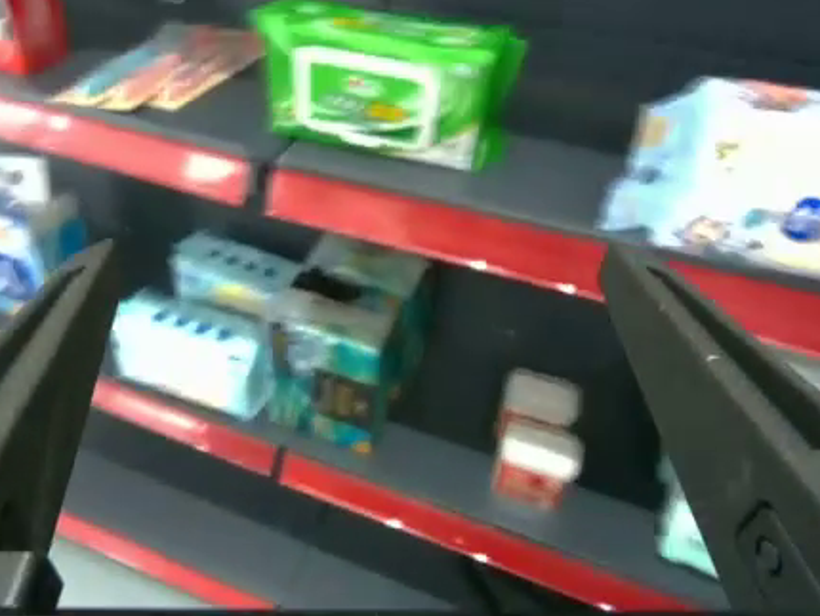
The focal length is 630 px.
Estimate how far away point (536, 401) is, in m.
0.724
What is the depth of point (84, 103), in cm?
56.5
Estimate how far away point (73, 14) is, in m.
0.760
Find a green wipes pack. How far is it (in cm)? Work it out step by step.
Pixel: (386, 77)
Edges: (263, 65), (499, 100)
Apparent size = √((499 - 263)² + (100 - 65)²) = 239 px
Physical size ≈ 18.9 cm
Distance = focal length · physical size / apparent size = 630 · 18.9 / 239 = 49.8 cm
